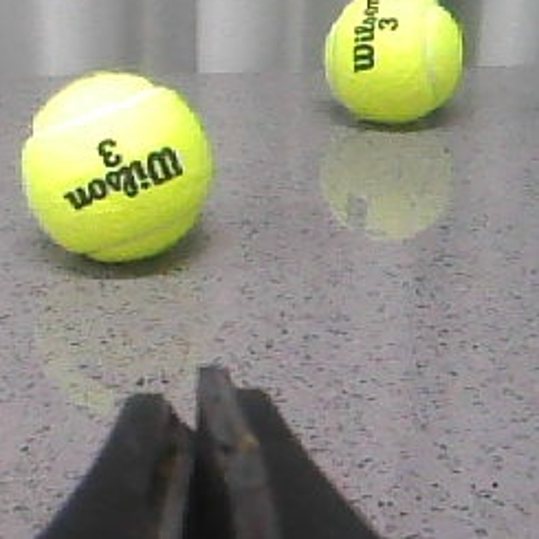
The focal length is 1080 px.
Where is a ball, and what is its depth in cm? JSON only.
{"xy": [115, 168], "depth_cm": 36.5}
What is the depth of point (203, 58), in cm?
67.3
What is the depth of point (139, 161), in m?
0.37
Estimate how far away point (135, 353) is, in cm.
33.5
